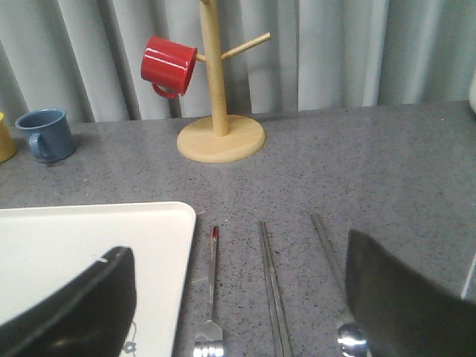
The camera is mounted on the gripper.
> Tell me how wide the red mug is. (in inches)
2.8 inches
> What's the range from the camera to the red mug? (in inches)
20.3 inches
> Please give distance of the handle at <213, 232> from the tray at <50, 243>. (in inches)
7.5 inches
